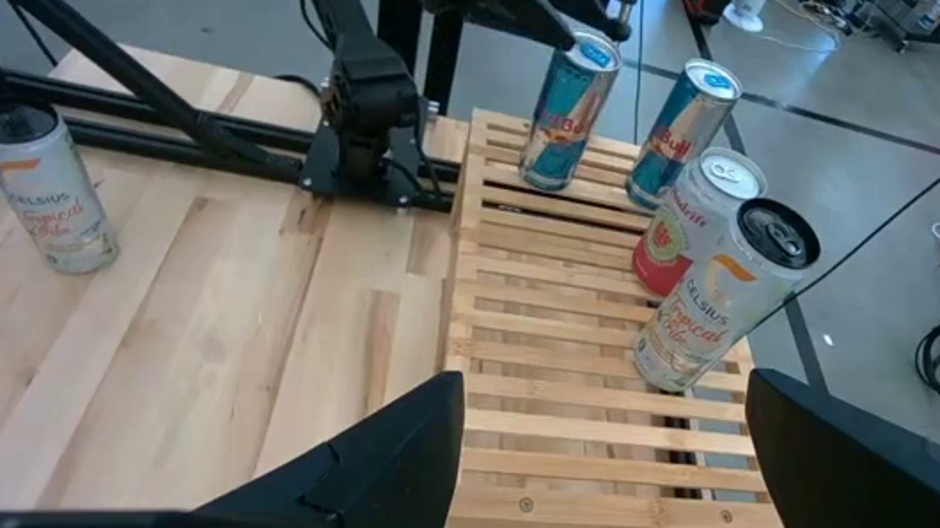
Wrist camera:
If the photo is trimmed a little at a time from the top, which of the white can at pixel (733,287) or the raspberry-lime can at pixel (722,181) gets cut off first?
A: the white can B: the raspberry-lime can
Answer:
B
Would tapping the white can at pixel (733,287) from the right move it closer to the middle of the image?
A: no B: yes
Answer:
B
